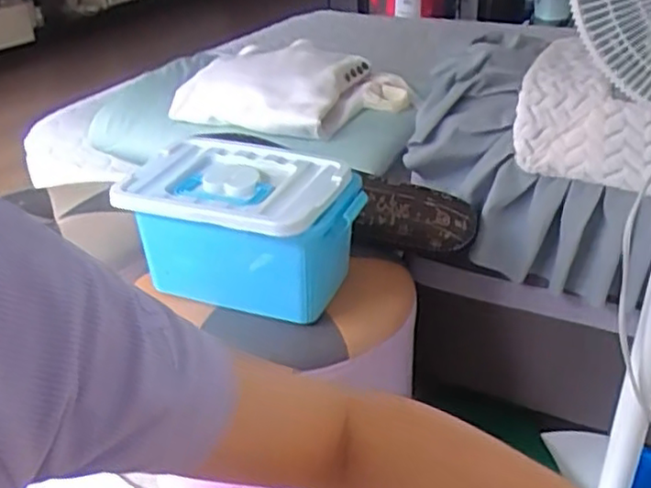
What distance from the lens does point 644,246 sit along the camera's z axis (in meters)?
0.830

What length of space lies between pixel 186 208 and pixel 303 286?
0.488 feet

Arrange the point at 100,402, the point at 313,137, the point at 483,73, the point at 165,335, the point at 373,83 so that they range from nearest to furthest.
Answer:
1. the point at 100,402
2. the point at 165,335
3. the point at 483,73
4. the point at 313,137
5. the point at 373,83

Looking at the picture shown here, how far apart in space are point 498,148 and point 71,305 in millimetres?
704

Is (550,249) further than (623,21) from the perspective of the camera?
Yes

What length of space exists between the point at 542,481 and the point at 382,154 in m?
0.715

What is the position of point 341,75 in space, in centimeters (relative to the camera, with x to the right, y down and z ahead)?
(2.7, -28.2, 112.1)

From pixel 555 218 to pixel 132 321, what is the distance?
714 mm

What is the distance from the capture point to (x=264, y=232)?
0.679m

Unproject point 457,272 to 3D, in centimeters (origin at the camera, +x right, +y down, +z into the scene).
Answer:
(19.6, 4.3, 99.6)

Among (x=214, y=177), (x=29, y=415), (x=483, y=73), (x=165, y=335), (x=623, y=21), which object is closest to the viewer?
(x=29, y=415)

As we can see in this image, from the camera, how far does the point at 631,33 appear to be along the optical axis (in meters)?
0.683

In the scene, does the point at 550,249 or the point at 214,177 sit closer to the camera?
the point at 214,177

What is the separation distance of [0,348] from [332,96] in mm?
881

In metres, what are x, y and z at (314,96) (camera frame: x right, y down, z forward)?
(-0.016, -0.230, 1.046)

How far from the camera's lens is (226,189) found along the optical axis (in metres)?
0.743

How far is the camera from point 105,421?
0.252 metres

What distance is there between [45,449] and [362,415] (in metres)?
0.164

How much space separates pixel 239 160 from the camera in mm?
810

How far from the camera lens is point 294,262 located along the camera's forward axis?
70.3 cm

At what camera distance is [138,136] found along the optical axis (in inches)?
44.84

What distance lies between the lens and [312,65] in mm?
1087

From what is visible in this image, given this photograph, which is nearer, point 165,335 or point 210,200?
point 165,335
